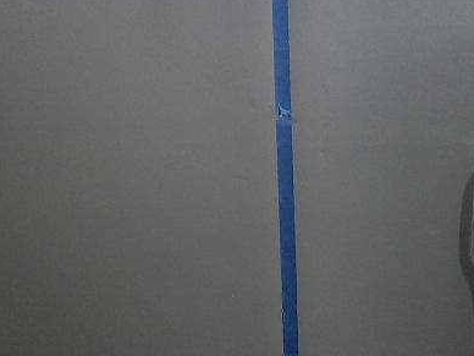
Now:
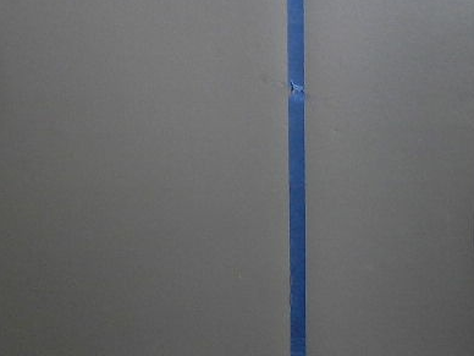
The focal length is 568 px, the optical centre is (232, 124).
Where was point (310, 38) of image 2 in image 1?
[296, 64]
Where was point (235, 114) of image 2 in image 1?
[225, 138]
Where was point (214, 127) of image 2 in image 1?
[205, 151]
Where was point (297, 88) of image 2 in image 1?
[284, 112]
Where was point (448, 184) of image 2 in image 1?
[433, 201]
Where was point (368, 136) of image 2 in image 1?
[354, 157]
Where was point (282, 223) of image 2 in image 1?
[273, 242]
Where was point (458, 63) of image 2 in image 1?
[439, 85]
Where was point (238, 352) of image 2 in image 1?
out of view
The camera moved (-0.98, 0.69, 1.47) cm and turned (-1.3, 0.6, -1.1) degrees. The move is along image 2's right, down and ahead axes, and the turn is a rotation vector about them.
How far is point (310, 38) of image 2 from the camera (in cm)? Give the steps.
Same point in image 1: (296, 64)
Lens distortion: small
Corrected for the turn = (296, 64) rotated by (1.3, -0.6, 1.1) degrees = (291, 52)
Parallax in x = 291 - 310 = -19 px
Pixels from centre = 291 - 232 = 59 px
Depth = (focal length * move right - pixels from centre * move ahead) / parallax = (568 * (-0.98) - 59 * 1.47) / (-19) = (-556.64 - 86.73) / (-19) = -643.37 / (-19) = 33.9 cm
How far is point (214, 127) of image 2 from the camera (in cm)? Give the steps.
Same point in image 1: (205, 151)
Lens distortion: small
Corrected for the turn = (205, 151) rotated by (1.3, -0.6, 1.1) degrees = (199, 138)
Parallax in x = 199 - 214 = -15 px
Pixels from centre = 199 - 232 = -33 px
Depth = (focal length * move right - pixels from centre * move ahead) / parallax = (568 * (-0.98) - (-33) * 1.47) / (-15) = (-556.64 - (-48.51)) / (-15) = -508.13 / (-15) = 33.9 cm
